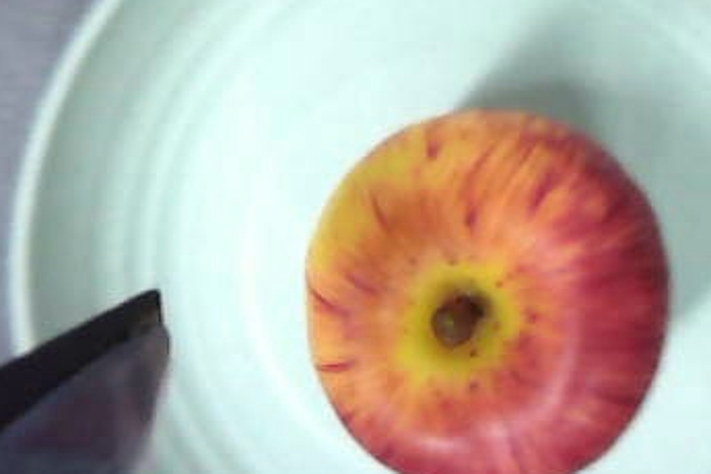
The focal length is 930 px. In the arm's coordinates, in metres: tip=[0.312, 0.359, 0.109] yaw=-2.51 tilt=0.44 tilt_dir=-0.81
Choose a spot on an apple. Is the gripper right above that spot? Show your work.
Apple: at (487, 268)
Going straight down, the gripper lands at: (476, 300)
Error right in the image ≈ 0.001 m
Error up in the image ≈ 0.005 m
Image right, in the arm's axes = (cos(yaw), sin(yaw)) = (cos(-2.51), sin(-2.51)) = (-0.807, -0.590)
Image up, in the arm's axes = (-sin(yaw), cos(yaw)) = (0.590, -0.807)
Move = error right · image right + error up · image up = 0.001 · (-0.807, -0.590) + 0.005 · (0.590, -0.807) = (0.002, -0.005) m
Goal = tip + move = (0.312, 0.359) + (0.002, -0.005) = (0.314, 0.354) m
Distance to move = √(0.002² + (-0.005)²) = 0.005 m
Lined up (within 0.02 m)? 0.005 < 0.02, so yes
